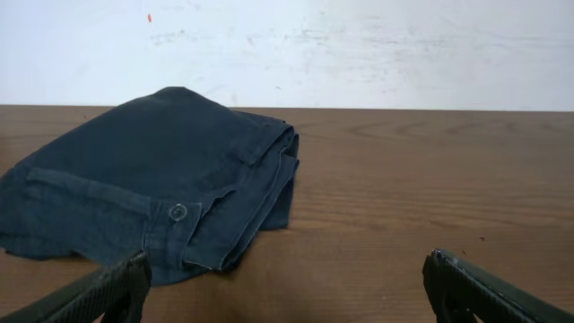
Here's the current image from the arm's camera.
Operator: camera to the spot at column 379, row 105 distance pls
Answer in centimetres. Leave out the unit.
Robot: 62.5
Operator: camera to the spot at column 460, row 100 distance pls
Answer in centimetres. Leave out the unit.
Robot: 63.5
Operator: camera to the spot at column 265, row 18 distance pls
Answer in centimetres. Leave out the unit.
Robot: 50.8
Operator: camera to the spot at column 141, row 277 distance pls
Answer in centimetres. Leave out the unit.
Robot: 9.0
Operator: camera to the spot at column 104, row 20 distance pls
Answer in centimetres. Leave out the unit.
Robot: 48.8
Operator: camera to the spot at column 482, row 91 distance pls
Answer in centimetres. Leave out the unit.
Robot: 62.8
